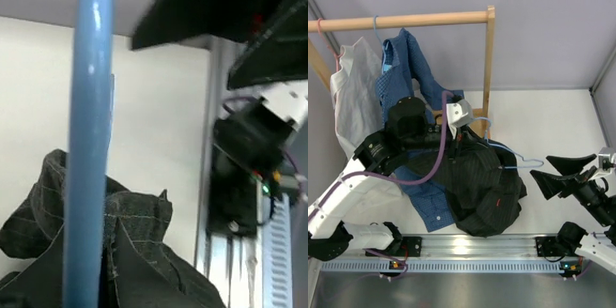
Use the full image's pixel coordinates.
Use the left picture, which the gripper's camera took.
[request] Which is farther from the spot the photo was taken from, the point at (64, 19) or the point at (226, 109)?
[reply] The point at (64, 19) is farther.
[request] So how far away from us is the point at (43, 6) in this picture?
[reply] The point at (43, 6) sits about 80.4 centimeters away.
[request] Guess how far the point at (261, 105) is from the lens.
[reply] Approximately 54.9 centimeters.
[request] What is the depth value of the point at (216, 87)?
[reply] 74.9 centimeters.
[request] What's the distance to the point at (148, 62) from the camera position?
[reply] It's about 76.3 centimeters away.
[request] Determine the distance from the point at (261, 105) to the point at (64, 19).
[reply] It's about 46.6 centimeters.
